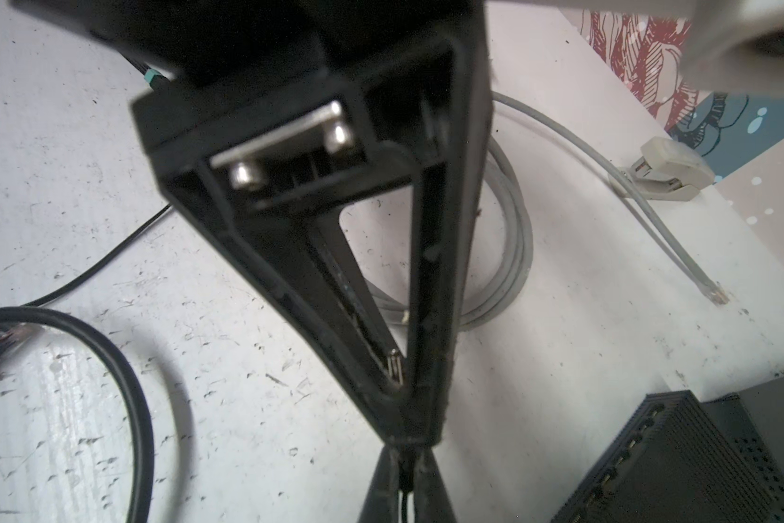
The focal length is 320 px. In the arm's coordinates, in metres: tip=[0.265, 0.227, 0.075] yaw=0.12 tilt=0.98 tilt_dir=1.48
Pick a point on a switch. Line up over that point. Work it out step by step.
Switch: at (665, 489)
Spot straight below the gripper: (360, 458)
Offset right in the picture: about 0.152 m
Offset up in the picture: about -0.014 m
Picture right, in the arm's axes = (cos(yaw), sin(yaw)) = (cos(0.12), sin(0.12)) = (0.993, 0.120)
Picture up, in the arm's axes = (-sin(yaw), cos(yaw)) = (-0.120, 0.993)
Move = offset right * picture right + offset up * picture up = 0.152 * (0.993, 0.120) + (-0.014) * (-0.120, 0.993) = (0.153, 0.004) m
Target = tip + move = (0.265, 0.227) + (0.153, 0.004) = (0.418, 0.231) m
Distance to move = sqrt(0.153^2 + 0.004^2) = 0.153 m
Lined up before the move (within 0.02 m)? 0.153 >= 0.02, so no
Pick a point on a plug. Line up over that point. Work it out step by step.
Plug: at (405, 477)
Spot straight below the gripper: (360, 458)
Offset right in the picture: about -0.002 m
Offset up in the picture: about -0.004 m
Picture right, in the arm's axes = (cos(yaw), sin(yaw)) = (cos(0.12), sin(0.12)) = (0.993, 0.120)
Picture up, in the arm's axes = (-sin(yaw), cos(yaw)) = (-0.120, 0.993)
Move = offset right * picture right + offset up * picture up = -0.002 * (0.993, 0.120) + (-0.004) * (-0.120, 0.993) = (-0.002, -0.004) m
Target = tip + move = (0.265, 0.227) + (-0.002, -0.004) = (0.263, 0.223) m
Distance to move = sqrt((-0.002)^2 + (-0.004)^2) = 0.004 m
Lined up before the move (within 0.02 m)? 0.004 < 0.02, so yes
